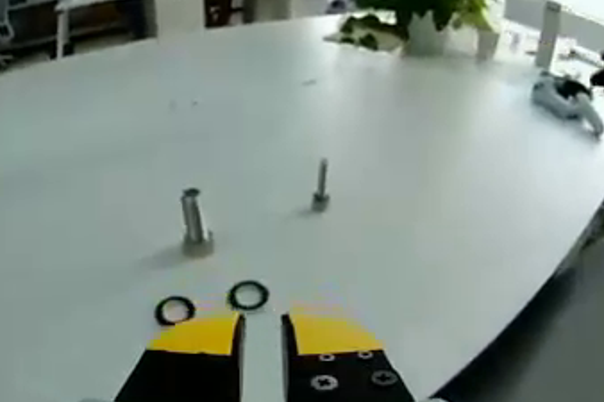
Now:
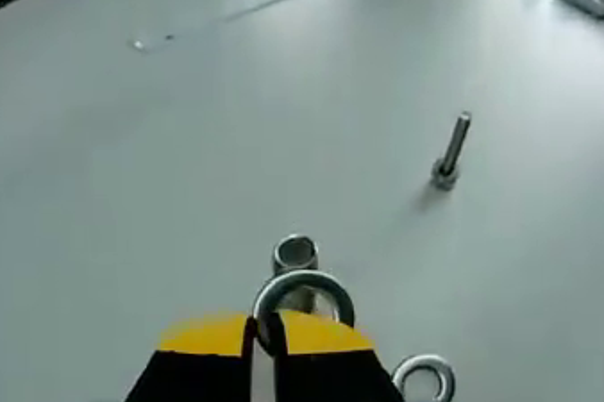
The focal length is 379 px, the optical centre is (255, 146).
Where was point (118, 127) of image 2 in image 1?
[148, 150]
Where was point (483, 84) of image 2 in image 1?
[397, 159]
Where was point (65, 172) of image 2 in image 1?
[109, 167]
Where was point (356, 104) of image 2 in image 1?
[293, 159]
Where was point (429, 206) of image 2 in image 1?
[309, 216]
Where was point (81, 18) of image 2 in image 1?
[142, 78]
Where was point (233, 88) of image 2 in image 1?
[223, 140]
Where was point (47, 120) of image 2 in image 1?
[105, 138]
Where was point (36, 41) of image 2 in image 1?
[107, 87]
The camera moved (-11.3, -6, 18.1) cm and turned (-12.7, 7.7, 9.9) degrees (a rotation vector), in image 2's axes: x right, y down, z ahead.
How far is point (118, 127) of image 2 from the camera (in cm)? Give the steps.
In image 1: (148, 150)
Lens distortion: too large to triangulate
Depth by eye ≈ 33.0 cm
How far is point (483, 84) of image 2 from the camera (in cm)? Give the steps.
In image 1: (397, 159)
Lens distortion: too large to triangulate
Depth by eye ≈ 33.2 cm
